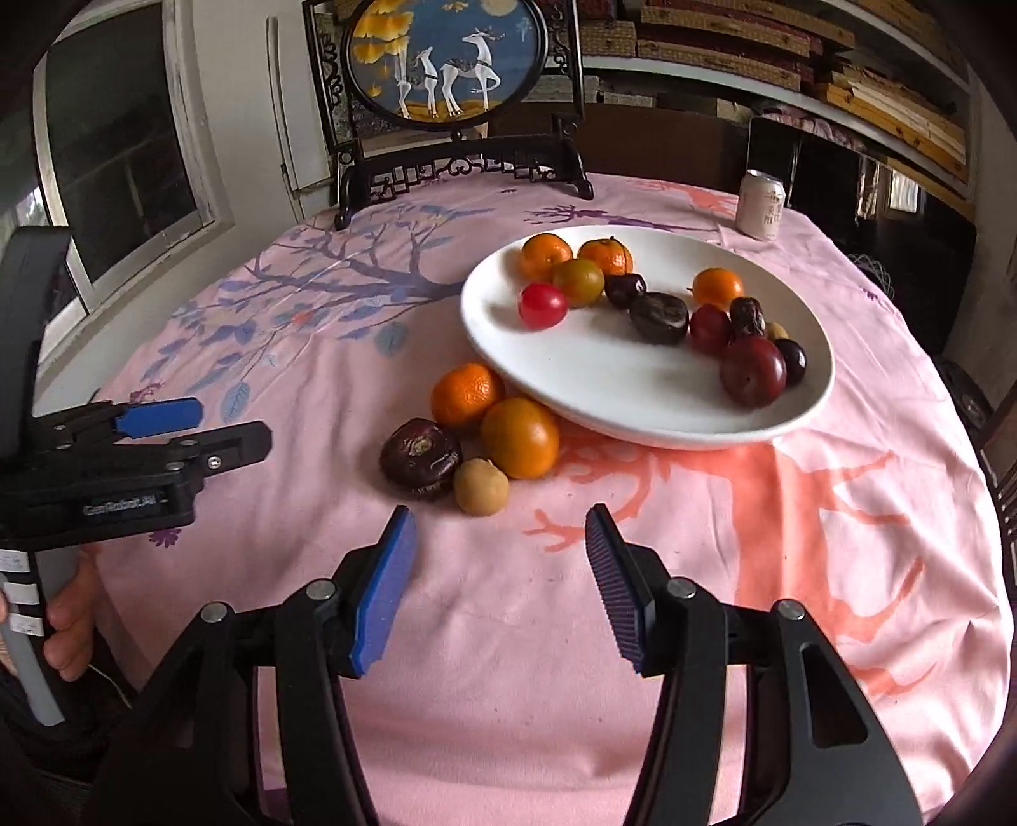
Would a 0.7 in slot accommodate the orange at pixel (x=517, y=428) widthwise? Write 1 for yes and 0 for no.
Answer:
0
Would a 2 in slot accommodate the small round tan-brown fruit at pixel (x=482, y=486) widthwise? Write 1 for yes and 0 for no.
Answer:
1
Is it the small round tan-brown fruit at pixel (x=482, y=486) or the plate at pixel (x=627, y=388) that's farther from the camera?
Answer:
the plate
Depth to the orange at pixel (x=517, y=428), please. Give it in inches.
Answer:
approx. 6.6 in
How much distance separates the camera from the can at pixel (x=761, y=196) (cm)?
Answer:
approx. 36.1 cm
